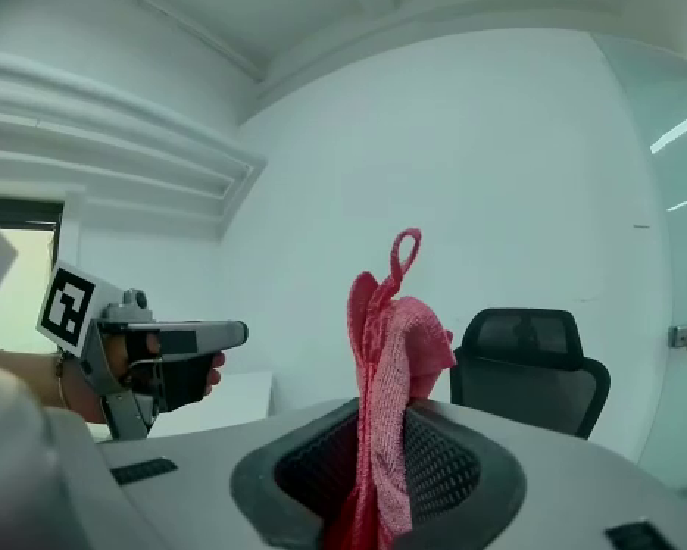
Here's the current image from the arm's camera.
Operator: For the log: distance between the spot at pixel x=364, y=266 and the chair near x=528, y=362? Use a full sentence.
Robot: The Euclidean distance from the spot at pixel x=364, y=266 to the chair near x=528, y=362 measures 72 cm.
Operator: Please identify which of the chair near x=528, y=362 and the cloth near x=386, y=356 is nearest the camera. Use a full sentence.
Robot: Looking at the chair near x=528, y=362 and the cloth near x=386, y=356, what sits nearer the lens is the cloth.
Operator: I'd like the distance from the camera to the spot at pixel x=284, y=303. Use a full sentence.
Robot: The spot at pixel x=284, y=303 lies at roughly 121 cm from the camera.
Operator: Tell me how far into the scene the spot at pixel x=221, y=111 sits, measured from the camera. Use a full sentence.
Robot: Along the camera's viewing axis, the spot at pixel x=221, y=111 is 148 cm out.
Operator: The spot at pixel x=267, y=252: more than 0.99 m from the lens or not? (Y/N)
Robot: Y
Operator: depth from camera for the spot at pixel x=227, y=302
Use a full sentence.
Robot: The spot at pixel x=227, y=302 lies at roughly 151 cm from the camera.
